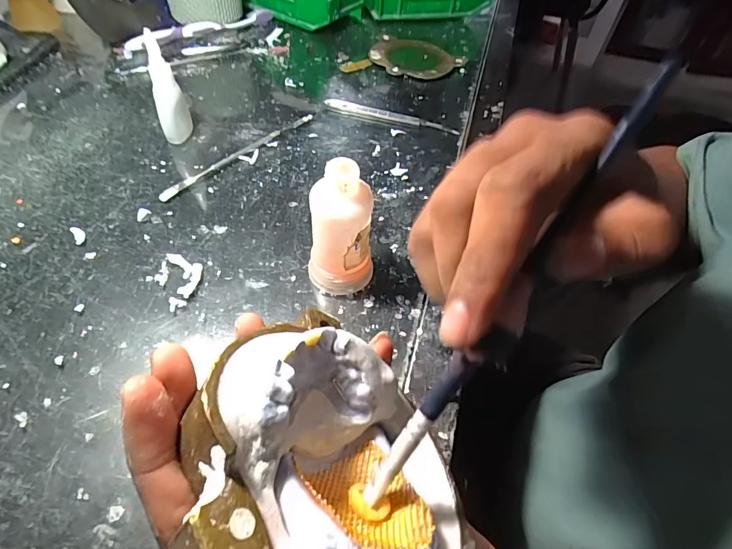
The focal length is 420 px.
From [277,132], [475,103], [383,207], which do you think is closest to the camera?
[383,207]

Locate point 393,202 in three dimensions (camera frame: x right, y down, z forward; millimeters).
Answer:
(23, -59, 346)

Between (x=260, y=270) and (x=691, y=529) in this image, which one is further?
(x=260, y=270)

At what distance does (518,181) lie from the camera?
12.1 cm

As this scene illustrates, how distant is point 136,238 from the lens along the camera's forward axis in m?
0.304

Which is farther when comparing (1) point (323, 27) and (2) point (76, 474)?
(1) point (323, 27)

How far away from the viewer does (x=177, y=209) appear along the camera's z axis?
32.4 centimetres

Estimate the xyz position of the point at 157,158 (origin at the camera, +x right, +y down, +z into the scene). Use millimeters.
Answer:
(-181, -101, 363)

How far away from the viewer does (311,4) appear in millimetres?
521

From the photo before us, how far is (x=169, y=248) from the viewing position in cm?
30.0

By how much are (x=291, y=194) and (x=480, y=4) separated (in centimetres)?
44.2

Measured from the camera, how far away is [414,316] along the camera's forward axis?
0.277 m

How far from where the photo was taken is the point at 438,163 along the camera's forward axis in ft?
1.237

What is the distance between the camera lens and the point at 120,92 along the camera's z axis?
0.425 metres

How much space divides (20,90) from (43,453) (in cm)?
39.1

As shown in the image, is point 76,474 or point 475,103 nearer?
point 76,474

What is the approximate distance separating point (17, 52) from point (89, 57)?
12.4cm

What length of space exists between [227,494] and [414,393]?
0.489 feet

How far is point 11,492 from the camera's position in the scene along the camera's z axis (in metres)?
0.200

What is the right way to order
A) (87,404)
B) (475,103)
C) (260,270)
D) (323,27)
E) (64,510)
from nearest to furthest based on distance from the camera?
(64,510)
(87,404)
(260,270)
(475,103)
(323,27)

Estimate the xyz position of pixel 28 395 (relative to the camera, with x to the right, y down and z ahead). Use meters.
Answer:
(-0.185, 0.066, 0.230)

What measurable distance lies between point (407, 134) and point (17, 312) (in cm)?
33.4

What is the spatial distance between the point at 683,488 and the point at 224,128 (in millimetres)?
414
